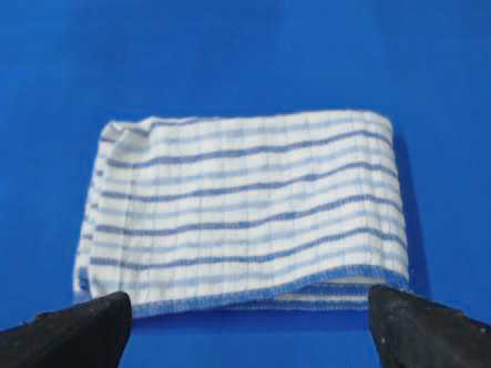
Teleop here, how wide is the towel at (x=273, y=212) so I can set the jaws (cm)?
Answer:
The towel at (x=273, y=212): about 17.5 cm.
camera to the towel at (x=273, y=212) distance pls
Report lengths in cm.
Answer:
39.4 cm.
